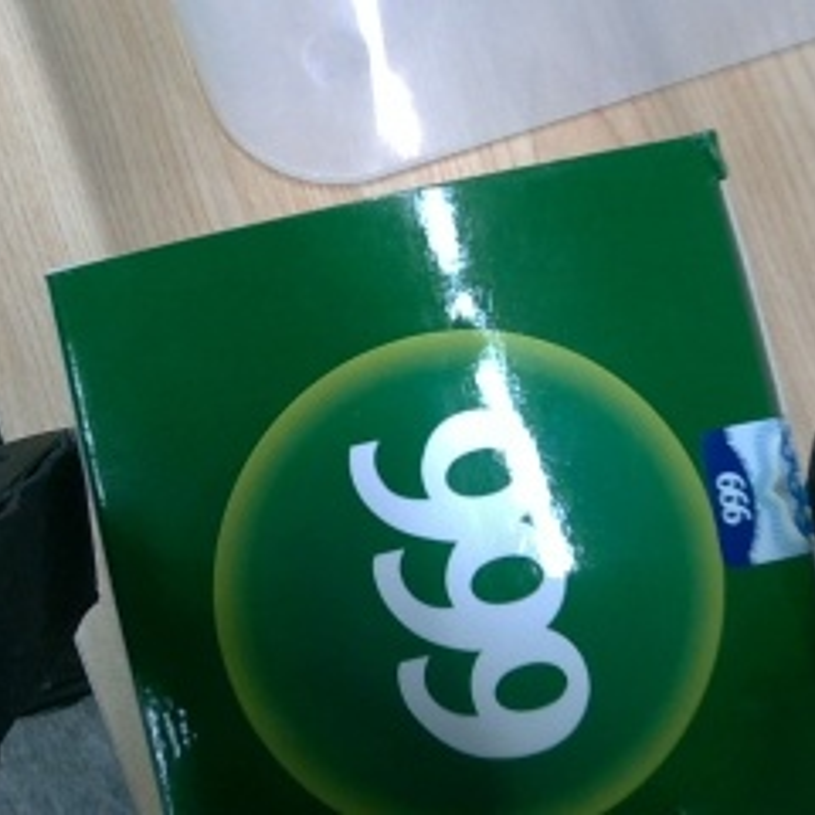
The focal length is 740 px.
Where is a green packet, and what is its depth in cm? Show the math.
Position in the image: (449, 504)
Edge pixels: (116, 603), (795, 470)
Size in pixels = √((795 − 116)² + (603 − 470)²) = 692 px
True size ≈ 7.6 cm
Depth = focal length × true size / size in pixels = 740 × 7.6 / 692 = 8.1 cm
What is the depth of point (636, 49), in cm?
16.2
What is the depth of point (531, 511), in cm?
7.9
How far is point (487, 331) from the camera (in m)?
0.08
